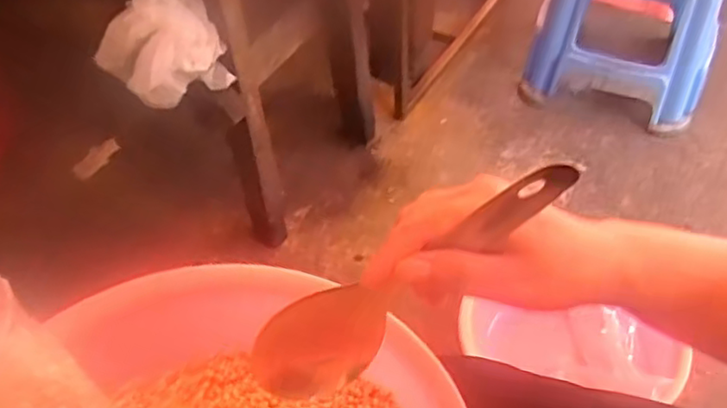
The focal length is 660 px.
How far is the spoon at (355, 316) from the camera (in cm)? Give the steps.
Edges: (252, 357), (580, 177)
Physical size across the view ≈ 18.6 cm
Apparent size = √((580 − 252)² + (357 − 177)²) = 374 px
Distance from the camera = focal length × physical size ÷ apparent size = 660 × 18.6 ÷ 374 = 32.8 cm
